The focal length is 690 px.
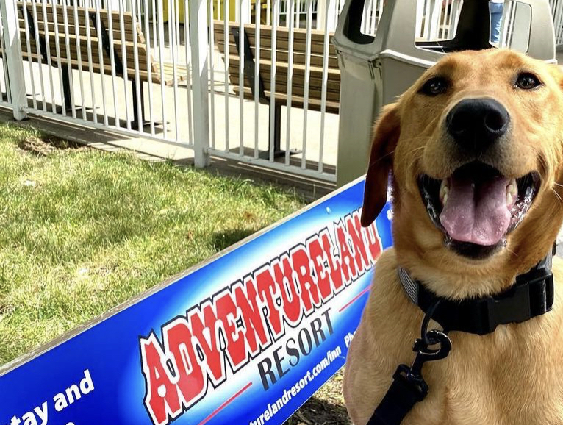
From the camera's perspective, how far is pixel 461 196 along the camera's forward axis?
1.66 metres

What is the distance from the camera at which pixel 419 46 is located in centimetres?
372

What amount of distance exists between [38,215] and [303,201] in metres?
1.95

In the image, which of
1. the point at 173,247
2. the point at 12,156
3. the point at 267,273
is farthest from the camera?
the point at 12,156

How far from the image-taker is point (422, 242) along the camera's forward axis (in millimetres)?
1744

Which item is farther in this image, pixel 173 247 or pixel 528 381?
pixel 173 247

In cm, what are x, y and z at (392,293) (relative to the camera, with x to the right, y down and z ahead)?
(29, 22, 182)

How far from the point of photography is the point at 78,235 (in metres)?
4.33

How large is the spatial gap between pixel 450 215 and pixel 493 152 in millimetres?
180

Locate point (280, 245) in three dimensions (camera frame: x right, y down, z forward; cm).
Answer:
(0, 12, 243)

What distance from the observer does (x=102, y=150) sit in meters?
6.48

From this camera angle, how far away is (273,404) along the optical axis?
2380 millimetres

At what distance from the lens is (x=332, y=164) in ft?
19.7

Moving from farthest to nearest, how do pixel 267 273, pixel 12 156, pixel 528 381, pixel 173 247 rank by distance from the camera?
pixel 12 156 → pixel 173 247 → pixel 267 273 → pixel 528 381

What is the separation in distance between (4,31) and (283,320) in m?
6.06

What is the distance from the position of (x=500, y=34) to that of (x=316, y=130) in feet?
6.30

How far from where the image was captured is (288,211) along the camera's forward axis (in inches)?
198

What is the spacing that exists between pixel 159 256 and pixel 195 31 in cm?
251

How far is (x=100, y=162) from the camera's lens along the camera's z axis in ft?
19.4

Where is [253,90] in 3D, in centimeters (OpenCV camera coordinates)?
(-25, -109, 621)

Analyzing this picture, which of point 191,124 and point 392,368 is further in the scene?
point 191,124

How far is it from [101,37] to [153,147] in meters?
1.14

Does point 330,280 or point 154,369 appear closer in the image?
point 154,369
